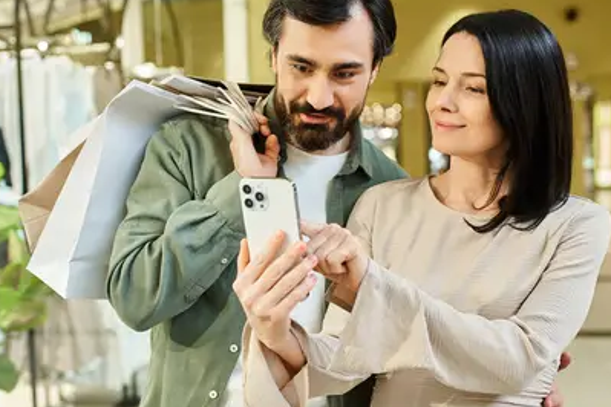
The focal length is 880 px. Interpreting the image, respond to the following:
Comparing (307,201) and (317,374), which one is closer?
(317,374)

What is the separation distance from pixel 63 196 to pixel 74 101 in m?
3.25

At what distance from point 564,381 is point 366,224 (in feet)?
14.5

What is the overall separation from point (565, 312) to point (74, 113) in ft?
11.9

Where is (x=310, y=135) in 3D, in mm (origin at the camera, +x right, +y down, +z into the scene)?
(7, -98, 1270)

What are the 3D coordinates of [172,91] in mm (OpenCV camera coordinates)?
(-192, -162, 1263)

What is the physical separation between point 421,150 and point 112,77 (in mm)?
11070

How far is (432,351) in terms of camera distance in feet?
3.18

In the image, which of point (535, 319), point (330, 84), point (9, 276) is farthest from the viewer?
point (9, 276)

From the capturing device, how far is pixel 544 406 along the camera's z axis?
3.75 ft

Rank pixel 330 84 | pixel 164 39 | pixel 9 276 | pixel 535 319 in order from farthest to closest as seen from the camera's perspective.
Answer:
pixel 164 39 > pixel 9 276 > pixel 330 84 > pixel 535 319

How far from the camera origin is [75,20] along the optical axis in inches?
189

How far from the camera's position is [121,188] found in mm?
1288

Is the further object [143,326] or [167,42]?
[167,42]

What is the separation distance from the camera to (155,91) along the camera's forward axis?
1229mm

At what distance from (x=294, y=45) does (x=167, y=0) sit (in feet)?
15.3

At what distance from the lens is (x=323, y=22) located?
1.21 meters

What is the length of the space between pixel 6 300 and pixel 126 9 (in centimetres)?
262

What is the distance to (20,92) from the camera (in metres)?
3.85

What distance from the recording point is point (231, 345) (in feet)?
4.26

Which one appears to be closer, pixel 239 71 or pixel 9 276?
pixel 9 276

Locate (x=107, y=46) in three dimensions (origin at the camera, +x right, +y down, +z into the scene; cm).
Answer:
(-109, -86, 481)

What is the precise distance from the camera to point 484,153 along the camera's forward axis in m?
1.17
